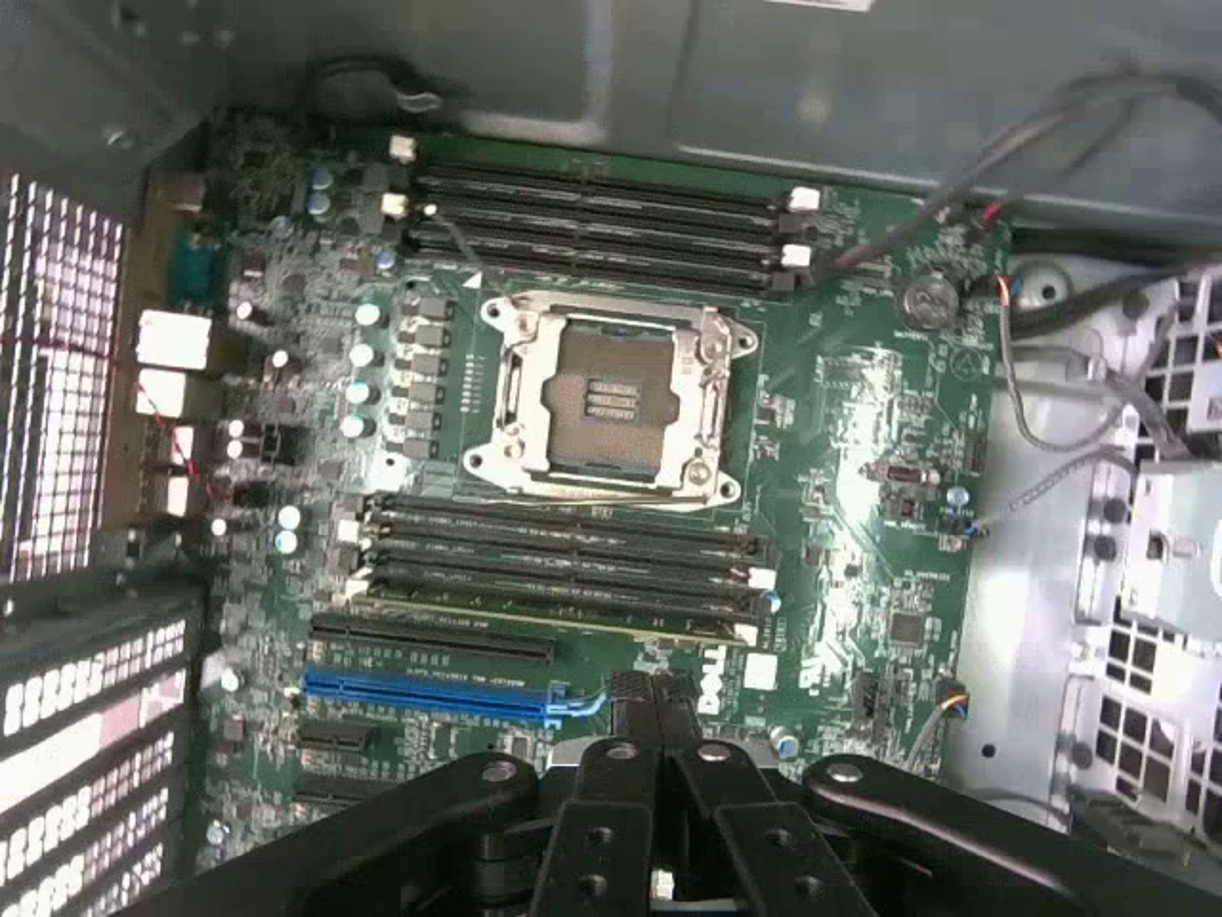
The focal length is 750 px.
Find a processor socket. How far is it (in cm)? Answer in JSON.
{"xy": [613, 386], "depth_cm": 27.9}
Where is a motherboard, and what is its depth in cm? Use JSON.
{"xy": [545, 421], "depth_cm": 27.5}
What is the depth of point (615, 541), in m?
0.281
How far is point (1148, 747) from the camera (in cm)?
26.8
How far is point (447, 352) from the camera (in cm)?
27.9
